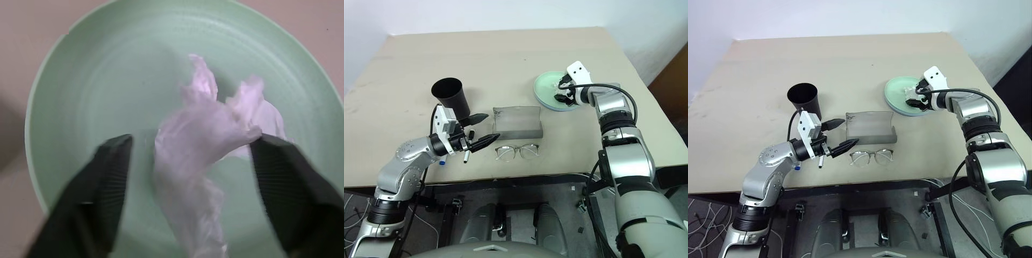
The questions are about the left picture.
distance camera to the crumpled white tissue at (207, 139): 9.6 cm.
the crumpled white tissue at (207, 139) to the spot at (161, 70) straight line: 7.7 cm.
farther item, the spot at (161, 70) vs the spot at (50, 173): The spot at (161, 70).
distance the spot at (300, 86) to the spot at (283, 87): 1.3 cm.
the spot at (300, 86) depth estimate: 17.0 cm.
